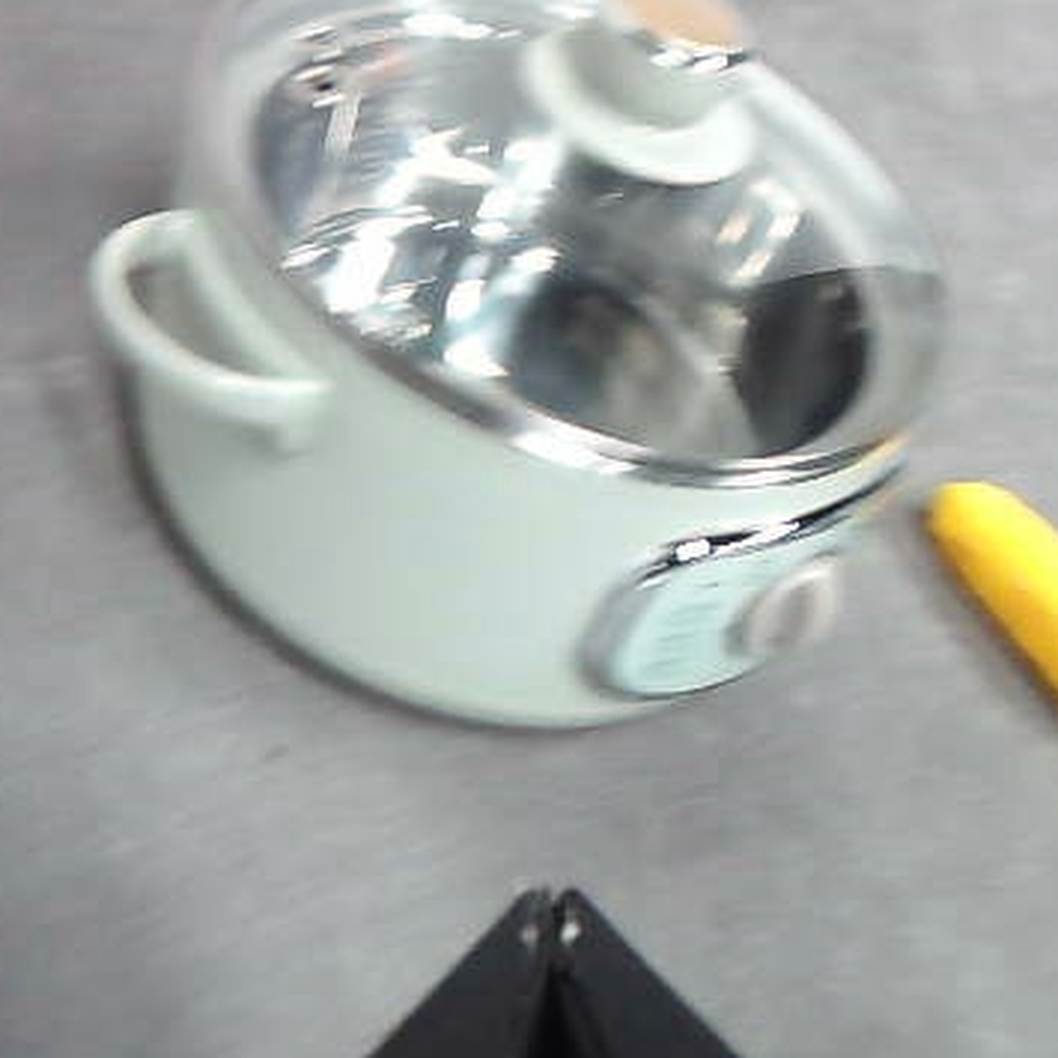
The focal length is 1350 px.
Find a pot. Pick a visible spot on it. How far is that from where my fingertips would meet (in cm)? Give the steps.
Where the fingertips would meet: at (548, 936), depth ≈ 13.3 cm
Pot: at (442, 517), depth ≈ 36.1 cm
Ahead = object depth − fingertip depth = 36.1 − 13.3 = 22.8 cm
Right of the fingertips ≈ -2.8 cm
Down from the fingertips ≈ -6.6 cm
Total distance = √(ahead² + right² + down²) = √(22.8² + (-2.8)² + (-6.6)²) = 23.9 cm
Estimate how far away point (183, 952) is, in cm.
37.8
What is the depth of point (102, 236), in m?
0.545
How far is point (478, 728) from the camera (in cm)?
45.7
